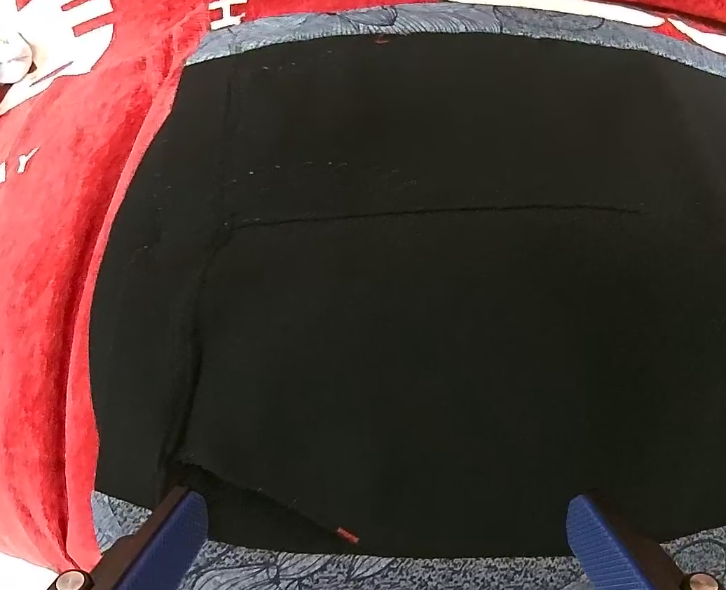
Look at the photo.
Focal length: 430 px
Work out how far the spot at pixel (317,545) is from the spot at pixel (129,142).
(1) 19.0 inches (2) 12.9 inches
=> 2
In terms of distance to the camera, which is greater: the spot at pixel (317,545) or the spot at pixel (537,173)?
(1) the spot at pixel (537,173) (2) the spot at pixel (317,545)
=> 1
Q: distance between the spot at pixel (537,173) and the spot at pixel (239,407)?
(1) 0.8 inches (2) 1.6 inches (3) 6.6 inches (4) 3.2 inches
=> 3
From where this photo was taken, how far away is the spot at pixel (662,338)?
(1) 33.1 inches (2) 6.0 inches (3) 18.7 inches (4) 10.6 inches
=> 2
The spot at pixel (657,146) is how far from the spot at pixel (623,381)?
(1) 2.5 inches (2) 5.2 inches
=> 2
Need the farther of the spot at pixel (657,146) and the spot at pixel (623,381) from the camera.
(1) the spot at pixel (623,381) (2) the spot at pixel (657,146)
=> 2
